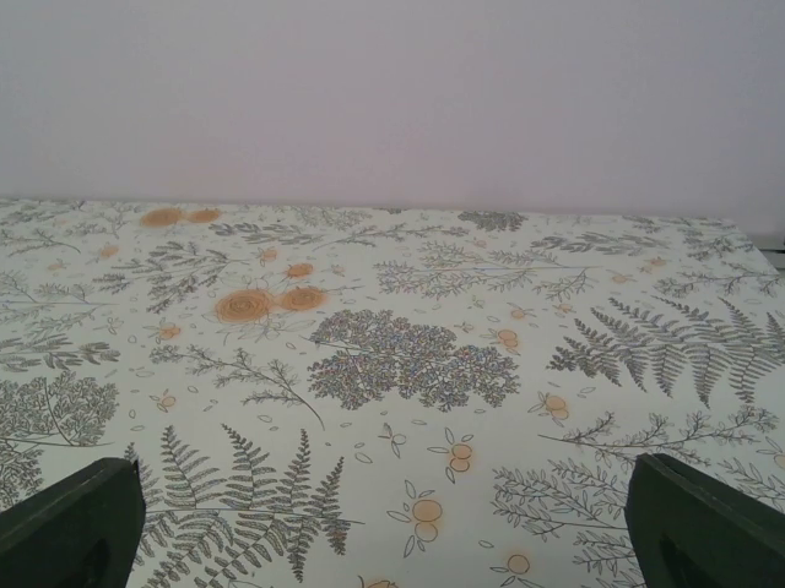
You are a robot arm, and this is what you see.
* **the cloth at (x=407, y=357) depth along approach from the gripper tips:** 19.9cm
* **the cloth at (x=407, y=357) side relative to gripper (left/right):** right
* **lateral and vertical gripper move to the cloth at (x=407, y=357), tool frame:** right by 1.1cm, down by 9.5cm
